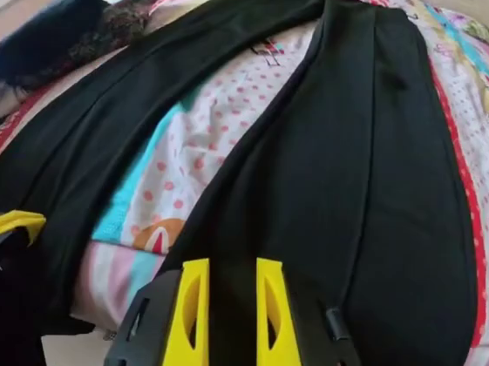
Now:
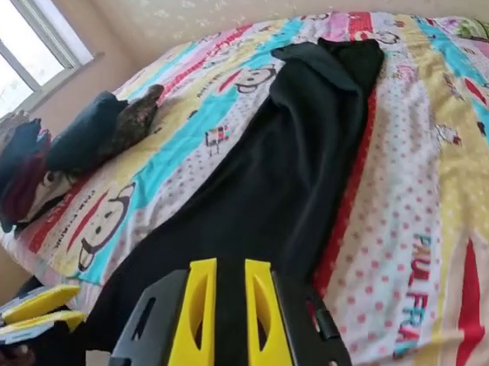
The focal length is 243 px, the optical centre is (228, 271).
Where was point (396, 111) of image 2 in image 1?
[457, 86]
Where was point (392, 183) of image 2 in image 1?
[480, 157]
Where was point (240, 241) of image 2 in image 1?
[387, 185]
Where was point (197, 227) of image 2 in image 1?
[309, 152]
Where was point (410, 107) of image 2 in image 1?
[466, 87]
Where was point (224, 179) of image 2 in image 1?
[317, 97]
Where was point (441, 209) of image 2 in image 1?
out of view
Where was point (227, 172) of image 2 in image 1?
[316, 89]
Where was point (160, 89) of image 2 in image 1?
out of view
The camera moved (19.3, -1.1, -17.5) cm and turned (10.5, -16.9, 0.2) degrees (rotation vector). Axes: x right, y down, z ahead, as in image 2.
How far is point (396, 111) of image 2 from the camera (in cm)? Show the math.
In image 1: (457, 86)
Lens distortion: too large to triangulate
Estimated depth ~ 36.1 cm
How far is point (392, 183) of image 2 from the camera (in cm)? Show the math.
In image 1: (480, 157)
Lens distortion: too large to triangulate
Estimated depth ~ 30.4 cm
